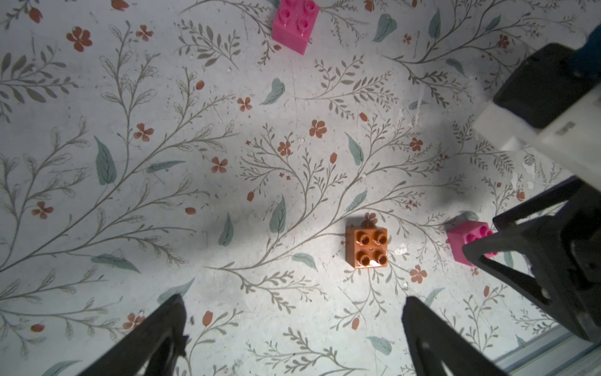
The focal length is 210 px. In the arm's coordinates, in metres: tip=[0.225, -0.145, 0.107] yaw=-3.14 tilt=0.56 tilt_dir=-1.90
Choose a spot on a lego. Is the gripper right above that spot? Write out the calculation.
Lego: at (367, 248)
Going straight down, the gripper lands at: (279, 256)
Gap right in the picture ~ 0.074 m
Gap up in the picture ~ 0.007 m
Picture right, in the arm's axes = (cos(yaw), sin(yaw)) = (cos(-3.14), sin(-3.14)) = (-1.000, -0.002)
Picture up, in the arm's axes = (-sin(yaw), cos(yaw)) = (0.002, -1.000)
Move = gap right * picture right + gap up * picture up = 0.074 * (-1.000, -0.002) + 0.007 * (0.002, -1.000) = (-0.074, -0.007) m
New position = tip + move = (0.225, -0.145) + (-0.074, -0.007) = (0.151, -0.152) m
Distance to move = sqrt((-0.074)**2 + (-0.007)**2) = 0.074 m
Lined up (within 0.02 m)? 0.074 >= 0.02, so no
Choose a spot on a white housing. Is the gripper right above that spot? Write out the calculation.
White housing: at (520, 133)
Going straight down, the gripper lands at: (279, 256)
Gap right in the picture ~ 0.133 m
Gap up in the picture ~ 0.082 m
Picture right, in the arm's axes = (cos(yaw), sin(yaw)) = (cos(-3.14), sin(-3.14)) = (-1.000, -0.002)
Picture up, in the arm's axes = (-sin(yaw), cos(yaw)) = (0.002, -1.000)
Move = gap right * picture right + gap up * picture up = 0.133 * (-1.000, -0.002) + 0.082 * (0.002, -1.000) = (-0.133, -0.082) m
New position = tip + move = (0.225, -0.145) + (-0.133, -0.082) = (0.092, -0.227) m
Distance to move = sqrt((-0.133)**2 + (-0.082)**2) = 0.156 m
Lined up (within 0.02 m)? 0.156 >= 0.02, so no
